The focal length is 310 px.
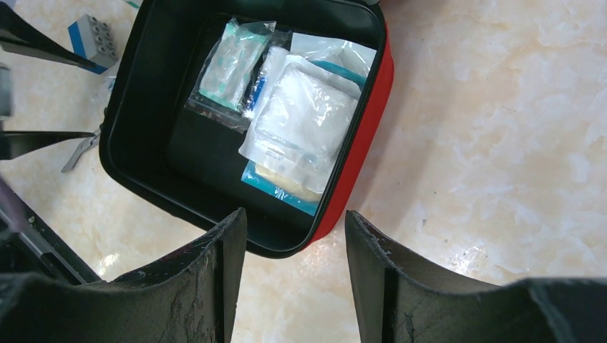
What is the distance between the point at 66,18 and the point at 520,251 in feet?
2.220

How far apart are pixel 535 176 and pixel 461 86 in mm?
104

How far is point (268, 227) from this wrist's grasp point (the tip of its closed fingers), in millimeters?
172

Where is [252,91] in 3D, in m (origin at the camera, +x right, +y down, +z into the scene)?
(-0.053, -0.085, 0.319)

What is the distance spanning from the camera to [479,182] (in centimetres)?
28.5

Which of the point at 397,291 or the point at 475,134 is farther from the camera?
the point at 475,134

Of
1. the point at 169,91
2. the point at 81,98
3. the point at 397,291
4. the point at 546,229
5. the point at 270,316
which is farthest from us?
the point at 81,98

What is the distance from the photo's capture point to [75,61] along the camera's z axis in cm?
33.6

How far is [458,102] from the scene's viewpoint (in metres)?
0.294

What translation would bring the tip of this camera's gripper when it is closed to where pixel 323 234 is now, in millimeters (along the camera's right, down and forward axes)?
(23, 37, 148)

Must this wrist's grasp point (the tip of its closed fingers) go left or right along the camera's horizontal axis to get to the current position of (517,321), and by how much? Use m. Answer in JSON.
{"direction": "right", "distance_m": 0.030}

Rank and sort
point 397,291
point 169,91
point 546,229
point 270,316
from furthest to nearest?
point 169,91 → point 270,316 → point 546,229 → point 397,291

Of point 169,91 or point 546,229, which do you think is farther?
point 169,91

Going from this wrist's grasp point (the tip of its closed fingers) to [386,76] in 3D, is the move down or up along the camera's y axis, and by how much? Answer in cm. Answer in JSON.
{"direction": "up", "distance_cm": 10.5}

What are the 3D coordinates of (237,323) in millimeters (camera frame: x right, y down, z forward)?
(-78, 175, 360)

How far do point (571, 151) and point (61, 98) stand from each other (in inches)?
25.60

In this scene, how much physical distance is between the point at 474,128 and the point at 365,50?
127mm

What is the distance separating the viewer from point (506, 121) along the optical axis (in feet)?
0.919

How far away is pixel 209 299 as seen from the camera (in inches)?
3.44

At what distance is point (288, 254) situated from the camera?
24.7 centimetres

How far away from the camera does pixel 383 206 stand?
12.29 inches

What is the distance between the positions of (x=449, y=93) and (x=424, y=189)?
96mm

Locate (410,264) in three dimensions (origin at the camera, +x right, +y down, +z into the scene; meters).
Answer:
(0.029, 0.025, 0.084)

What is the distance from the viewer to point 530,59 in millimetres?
276

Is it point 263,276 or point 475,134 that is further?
point 263,276

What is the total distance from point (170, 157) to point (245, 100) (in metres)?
0.133

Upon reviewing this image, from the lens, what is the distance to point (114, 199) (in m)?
0.430
